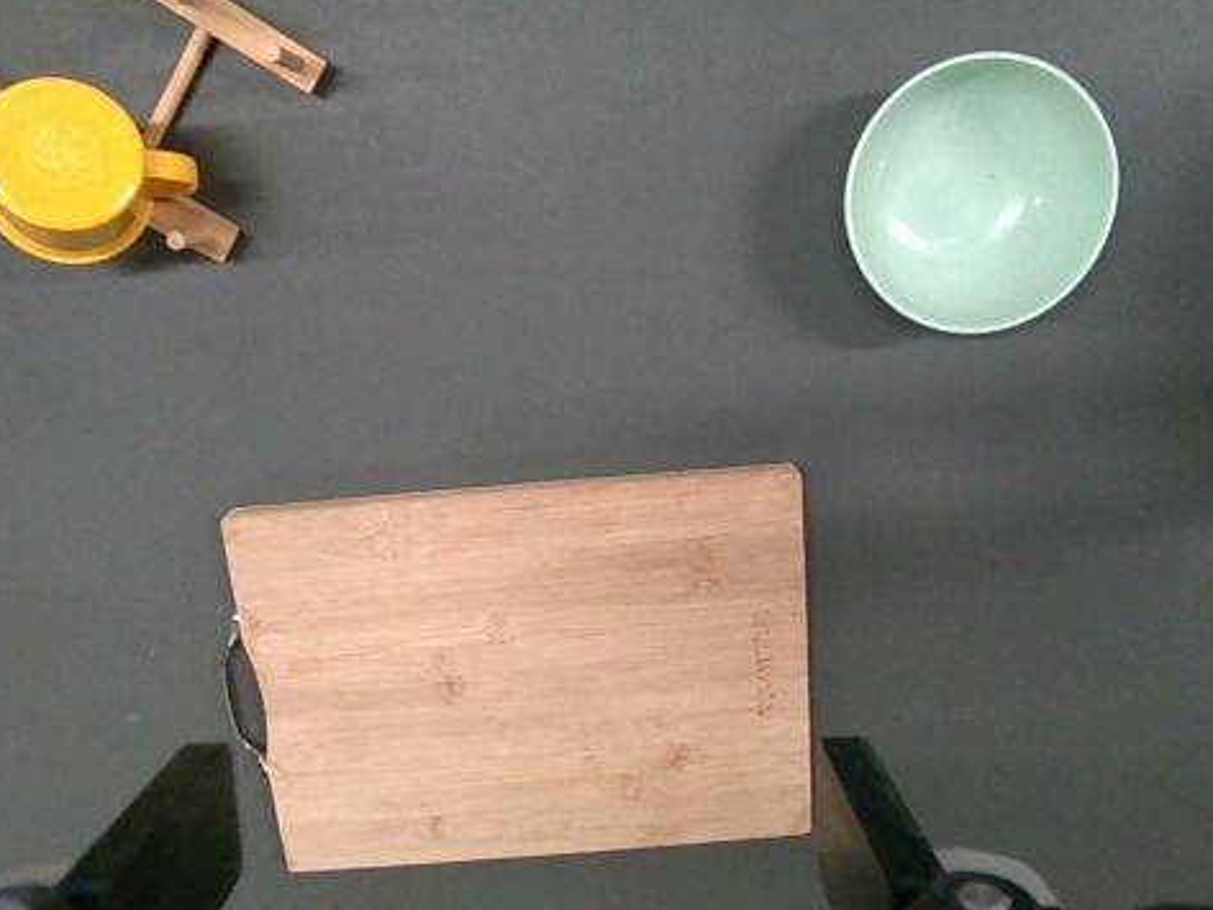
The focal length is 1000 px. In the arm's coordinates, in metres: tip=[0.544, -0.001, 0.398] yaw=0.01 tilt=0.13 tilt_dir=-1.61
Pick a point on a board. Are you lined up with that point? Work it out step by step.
Board: at (534, 662)
Where the gripper would land: (577, 383)
Gap right in the image: about -0.030 m
Gap up in the image: about -0.164 m
Image right, in the arm's axes = (cos(yaw), sin(yaw)) = (cos(0.01), sin(0.01)) = (1.000, 0.010)
Image up, in the arm's axes = (-sin(yaw), cos(yaw)) = (-0.010, 1.000)
Move = gap right * image right + gap up * image up = -0.030 * (1.000, 0.010) + (-0.164) * (-0.010, 1.000) = (-0.028, -0.164) m
Target = tip + move = (0.544, -0.001) + (-0.028, -0.164) = (0.516, -0.165) m
Length of the move = sqrt((-0.028)^2 + (-0.164)^2) = 0.166 m
Lined up (within 0.02 m)? 0.166 >= 0.02, so no
